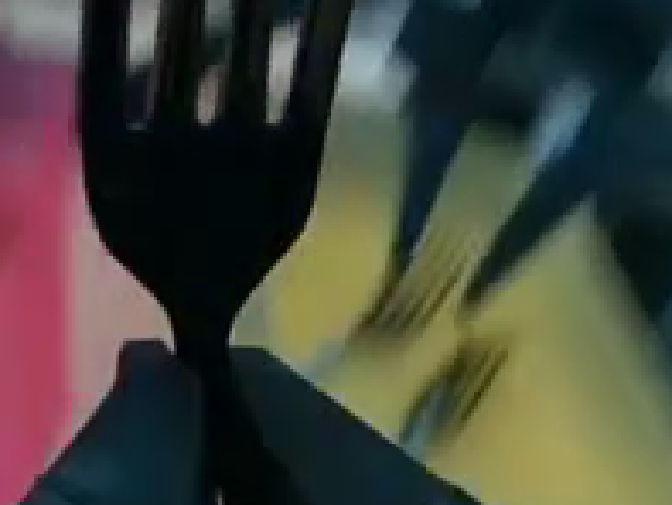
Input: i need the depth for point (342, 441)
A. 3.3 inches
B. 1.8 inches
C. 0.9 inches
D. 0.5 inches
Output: A
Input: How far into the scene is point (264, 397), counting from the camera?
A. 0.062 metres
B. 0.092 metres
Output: B
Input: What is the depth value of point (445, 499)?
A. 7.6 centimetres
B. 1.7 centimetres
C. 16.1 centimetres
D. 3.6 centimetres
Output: A
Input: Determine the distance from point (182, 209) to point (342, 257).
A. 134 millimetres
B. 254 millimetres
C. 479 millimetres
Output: C
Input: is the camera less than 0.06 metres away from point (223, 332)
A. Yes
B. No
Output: B
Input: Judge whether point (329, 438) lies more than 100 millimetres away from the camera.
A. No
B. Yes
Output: A
